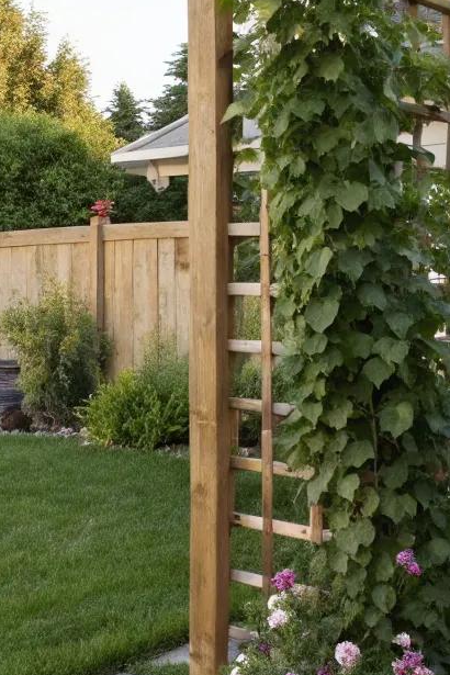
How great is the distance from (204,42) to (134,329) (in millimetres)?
5653

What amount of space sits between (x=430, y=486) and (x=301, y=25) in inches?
41.6

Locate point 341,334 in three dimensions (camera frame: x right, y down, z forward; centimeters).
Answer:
(25, -1, 237)

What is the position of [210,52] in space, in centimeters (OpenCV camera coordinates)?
(-4, -67, 252)

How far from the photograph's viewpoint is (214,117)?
99.2 inches

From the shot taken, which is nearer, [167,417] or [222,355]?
[222,355]

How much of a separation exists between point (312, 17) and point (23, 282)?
676 centimetres

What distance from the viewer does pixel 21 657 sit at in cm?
333

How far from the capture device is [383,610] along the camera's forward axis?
2.39 meters

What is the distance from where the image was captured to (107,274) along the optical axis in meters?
8.25

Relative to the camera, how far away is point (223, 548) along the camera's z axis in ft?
8.63

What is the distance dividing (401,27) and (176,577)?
8.28 feet

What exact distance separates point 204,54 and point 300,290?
24.4 inches

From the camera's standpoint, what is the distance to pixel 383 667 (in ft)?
7.91

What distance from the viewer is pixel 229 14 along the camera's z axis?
250 cm

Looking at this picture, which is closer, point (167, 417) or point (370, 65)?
point (370, 65)

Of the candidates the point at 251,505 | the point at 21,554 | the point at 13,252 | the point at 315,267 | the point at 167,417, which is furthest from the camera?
the point at 13,252

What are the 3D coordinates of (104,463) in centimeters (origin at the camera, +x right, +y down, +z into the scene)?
(-74, 77, 652)

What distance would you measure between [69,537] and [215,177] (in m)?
2.71

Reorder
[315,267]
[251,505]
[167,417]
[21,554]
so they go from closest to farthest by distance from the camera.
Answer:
[315,267]
[21,554]
[251,505]
[167,417]

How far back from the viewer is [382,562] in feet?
7.96

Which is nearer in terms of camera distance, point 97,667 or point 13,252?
point 97,667

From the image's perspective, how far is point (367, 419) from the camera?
2.43m
